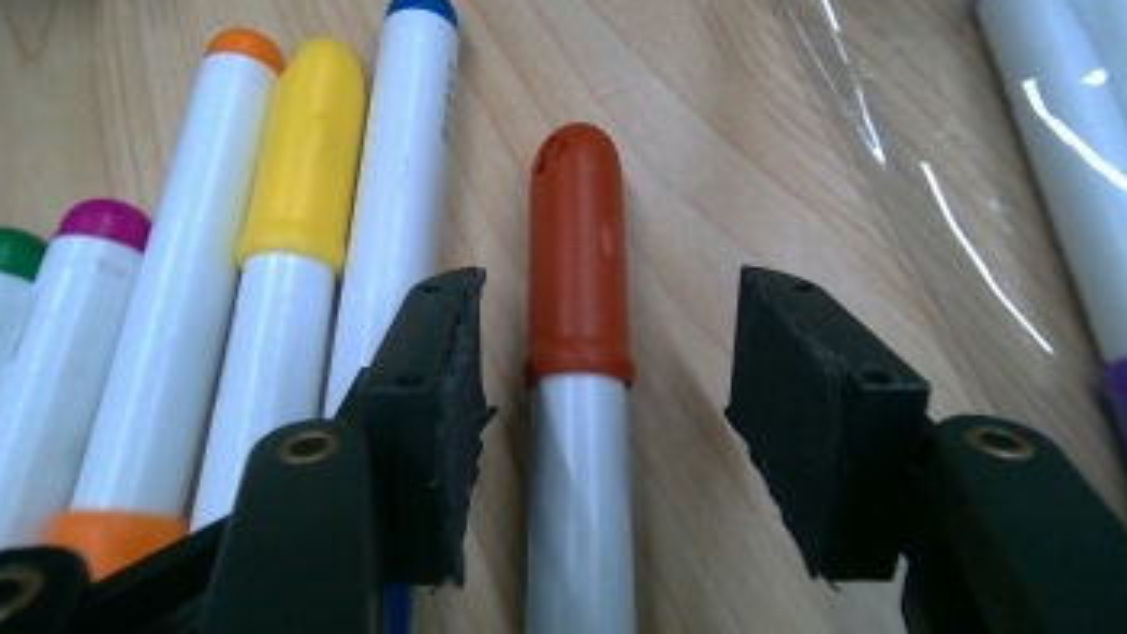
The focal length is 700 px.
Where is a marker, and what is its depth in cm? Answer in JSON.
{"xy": [581, 365], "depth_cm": 10.3}
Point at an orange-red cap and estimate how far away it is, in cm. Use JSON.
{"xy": [577, 281], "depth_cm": 10.9}
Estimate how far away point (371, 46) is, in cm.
14.7
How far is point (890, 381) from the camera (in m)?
0.067
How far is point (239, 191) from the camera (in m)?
0.118
